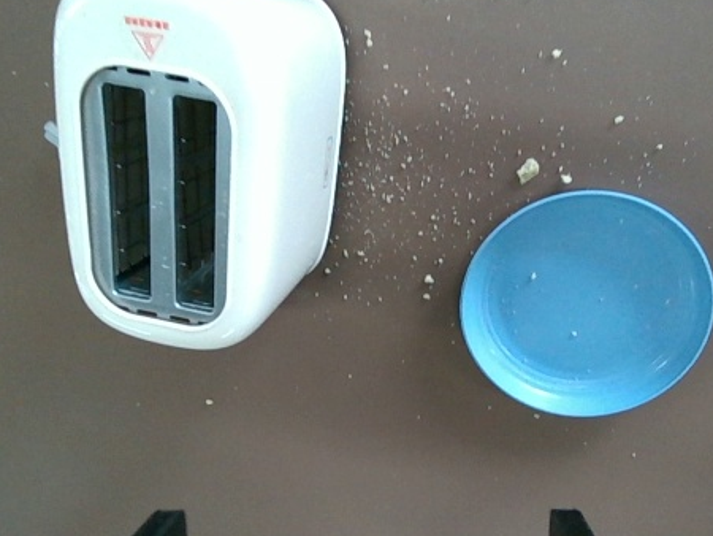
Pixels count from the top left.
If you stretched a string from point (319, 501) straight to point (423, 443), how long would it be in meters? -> 0.140
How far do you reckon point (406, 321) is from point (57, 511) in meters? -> 0.491
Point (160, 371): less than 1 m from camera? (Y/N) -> Y
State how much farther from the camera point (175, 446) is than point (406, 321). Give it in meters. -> 0.111
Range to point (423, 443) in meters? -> 0.583
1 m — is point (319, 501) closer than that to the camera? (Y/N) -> Y
